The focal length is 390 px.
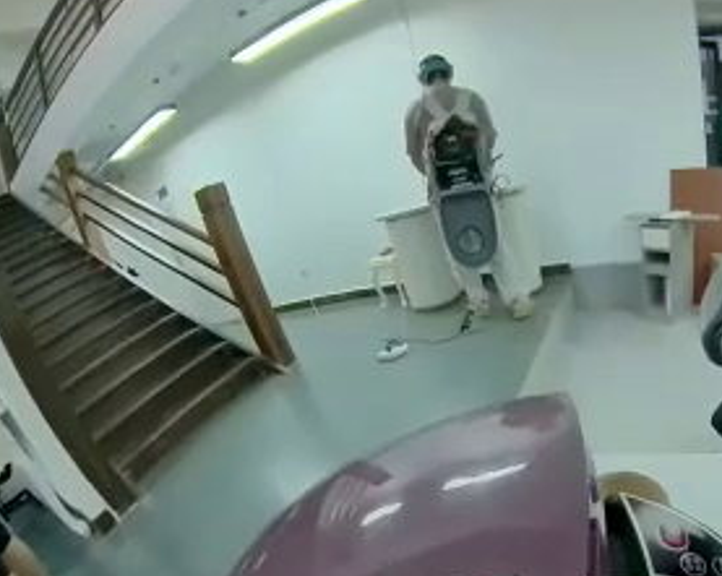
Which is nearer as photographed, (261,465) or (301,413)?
(261,465)

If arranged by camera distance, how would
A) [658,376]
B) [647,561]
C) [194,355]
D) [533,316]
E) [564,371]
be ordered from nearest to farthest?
1. [647,561]
2. [658,376]
3. [564,371]
4. [533,316]
5. [194,355]

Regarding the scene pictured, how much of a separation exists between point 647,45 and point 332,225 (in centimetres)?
286.7

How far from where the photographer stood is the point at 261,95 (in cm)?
380.3

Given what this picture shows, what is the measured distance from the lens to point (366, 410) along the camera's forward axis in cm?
190.4

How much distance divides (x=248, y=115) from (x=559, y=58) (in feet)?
8.99

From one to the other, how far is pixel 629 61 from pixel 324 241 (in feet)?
9.47

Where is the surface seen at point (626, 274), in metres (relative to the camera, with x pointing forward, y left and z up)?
(2.438, -1.856, 0.186)

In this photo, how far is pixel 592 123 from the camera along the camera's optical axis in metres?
2.38

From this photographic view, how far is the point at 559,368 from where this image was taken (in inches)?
75.88

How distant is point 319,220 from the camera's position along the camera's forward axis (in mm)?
3914

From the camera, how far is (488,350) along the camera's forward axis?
2.03 m

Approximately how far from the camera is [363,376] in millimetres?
2268

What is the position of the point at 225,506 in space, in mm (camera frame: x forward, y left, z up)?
(1601, 632, -862)

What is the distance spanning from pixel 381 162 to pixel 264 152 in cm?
124.1

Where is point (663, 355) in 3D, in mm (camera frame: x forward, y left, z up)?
(1674, -1592, -302)

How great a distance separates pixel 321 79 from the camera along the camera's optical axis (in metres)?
3.44

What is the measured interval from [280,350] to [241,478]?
1.19 m

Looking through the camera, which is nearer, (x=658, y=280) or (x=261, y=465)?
(x=261, y=465)

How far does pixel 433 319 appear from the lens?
2.76 meters

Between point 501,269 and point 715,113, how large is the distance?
11.933 feet

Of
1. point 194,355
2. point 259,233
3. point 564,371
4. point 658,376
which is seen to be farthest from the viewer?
point 259,233
